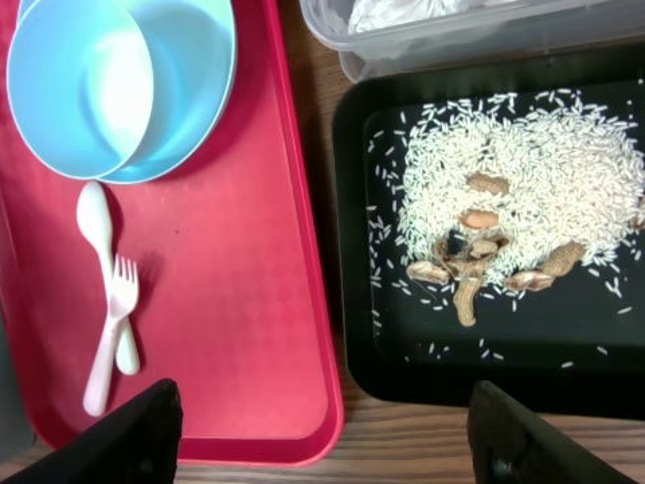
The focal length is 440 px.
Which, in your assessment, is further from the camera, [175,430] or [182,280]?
[182,280]

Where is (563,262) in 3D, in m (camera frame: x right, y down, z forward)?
(0.136, 0.012, 0.245)

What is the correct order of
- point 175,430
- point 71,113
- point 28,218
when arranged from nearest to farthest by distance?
point 175,430, point 71,113, point 28,218

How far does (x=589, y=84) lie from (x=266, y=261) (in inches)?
8.84

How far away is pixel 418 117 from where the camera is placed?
266 mm

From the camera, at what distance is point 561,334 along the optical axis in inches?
10.22

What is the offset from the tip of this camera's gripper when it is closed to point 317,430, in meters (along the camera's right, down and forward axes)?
(-0.004, 0.103, 0.223)

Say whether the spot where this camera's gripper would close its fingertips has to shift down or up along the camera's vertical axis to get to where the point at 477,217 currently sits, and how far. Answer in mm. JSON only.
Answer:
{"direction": "up", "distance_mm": 49}

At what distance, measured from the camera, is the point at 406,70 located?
0.805ft

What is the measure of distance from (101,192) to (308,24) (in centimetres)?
23.9

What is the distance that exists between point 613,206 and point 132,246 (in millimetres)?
330

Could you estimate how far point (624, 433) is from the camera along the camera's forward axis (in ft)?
0.849

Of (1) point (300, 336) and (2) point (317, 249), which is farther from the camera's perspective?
(1) point (300, 336)

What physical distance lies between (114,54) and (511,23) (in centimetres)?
27.7

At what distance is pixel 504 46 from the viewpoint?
0.674ft

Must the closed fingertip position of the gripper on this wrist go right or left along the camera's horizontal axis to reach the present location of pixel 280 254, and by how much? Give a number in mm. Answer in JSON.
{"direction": "left", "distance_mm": 30}

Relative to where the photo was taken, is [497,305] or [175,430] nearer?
[175,430]

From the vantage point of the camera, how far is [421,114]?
266 millimetres

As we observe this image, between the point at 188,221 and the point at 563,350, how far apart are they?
26.7 cm

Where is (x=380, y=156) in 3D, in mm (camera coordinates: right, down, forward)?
(37, -54, 277)

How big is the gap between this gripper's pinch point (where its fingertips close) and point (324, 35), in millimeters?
144

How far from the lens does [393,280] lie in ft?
0.937

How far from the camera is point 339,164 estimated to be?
0.253 m

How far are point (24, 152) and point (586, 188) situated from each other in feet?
1.376

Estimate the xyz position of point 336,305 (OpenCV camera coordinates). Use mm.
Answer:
(10, 44, 300)

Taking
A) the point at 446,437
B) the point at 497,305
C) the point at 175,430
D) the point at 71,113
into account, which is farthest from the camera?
the point at 71,113

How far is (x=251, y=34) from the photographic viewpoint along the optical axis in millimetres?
291
